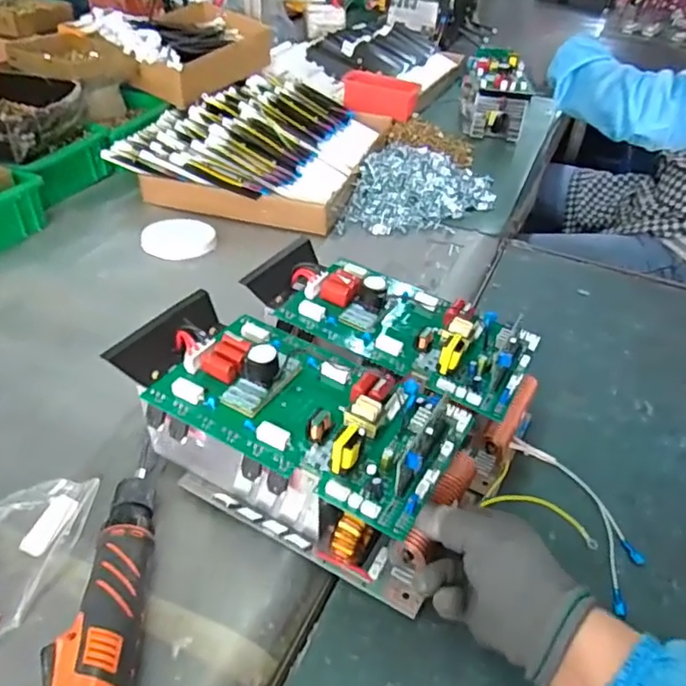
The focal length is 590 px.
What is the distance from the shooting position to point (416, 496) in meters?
0.393

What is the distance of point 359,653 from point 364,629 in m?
0.018

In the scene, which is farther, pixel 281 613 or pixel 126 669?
pixel 281 613

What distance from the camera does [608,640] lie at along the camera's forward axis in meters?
0.340

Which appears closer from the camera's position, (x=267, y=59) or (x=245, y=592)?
(x=245, y=592)

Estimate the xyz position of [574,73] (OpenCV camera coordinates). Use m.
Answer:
(0.425, -0.493, 1.079)

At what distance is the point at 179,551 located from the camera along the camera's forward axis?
1.548ft

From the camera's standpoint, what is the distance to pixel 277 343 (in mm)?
507

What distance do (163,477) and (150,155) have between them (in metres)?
0.591

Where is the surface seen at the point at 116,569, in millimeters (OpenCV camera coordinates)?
(-160, 160, 423)

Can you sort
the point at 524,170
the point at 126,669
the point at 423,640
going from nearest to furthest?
1. the point at 126,669
2. the point at 423,640
3. the point at 524,170

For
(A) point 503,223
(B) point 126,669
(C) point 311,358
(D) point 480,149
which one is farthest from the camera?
(D) point 480,149

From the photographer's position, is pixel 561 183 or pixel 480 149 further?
pixel 561 183

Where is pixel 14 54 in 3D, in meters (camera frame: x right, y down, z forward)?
(-0.564, -0.495, 1.066)

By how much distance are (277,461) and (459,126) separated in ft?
3.972

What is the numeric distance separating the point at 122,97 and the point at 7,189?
42.6 cm

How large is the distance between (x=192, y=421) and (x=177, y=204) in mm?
574

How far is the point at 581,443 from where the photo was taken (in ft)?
1.973

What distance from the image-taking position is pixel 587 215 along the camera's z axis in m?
1.503

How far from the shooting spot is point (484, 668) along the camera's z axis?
1.359 ft

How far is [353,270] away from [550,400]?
259 mm

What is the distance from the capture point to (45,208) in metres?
0.917

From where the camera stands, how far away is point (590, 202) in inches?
60.44
